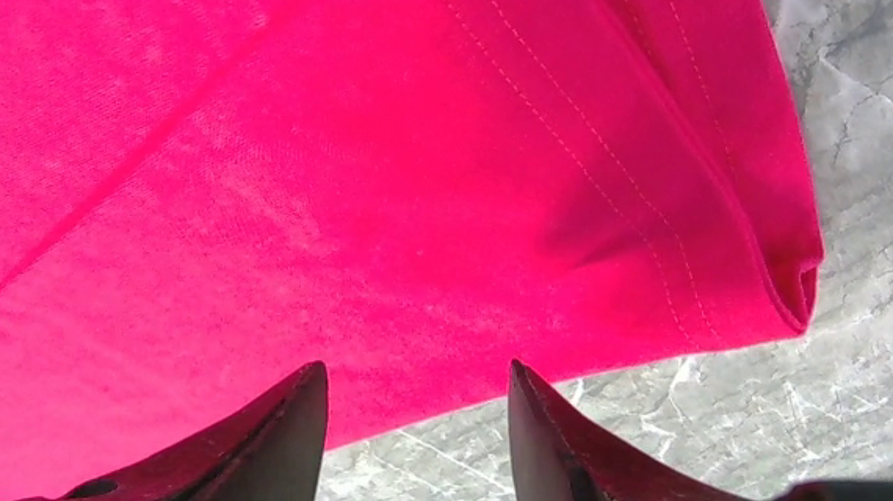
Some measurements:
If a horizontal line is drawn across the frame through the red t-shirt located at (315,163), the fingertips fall below it.
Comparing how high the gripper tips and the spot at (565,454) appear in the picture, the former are higher.
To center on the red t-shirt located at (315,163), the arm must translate left.
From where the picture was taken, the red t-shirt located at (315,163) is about 14.5 cm away.
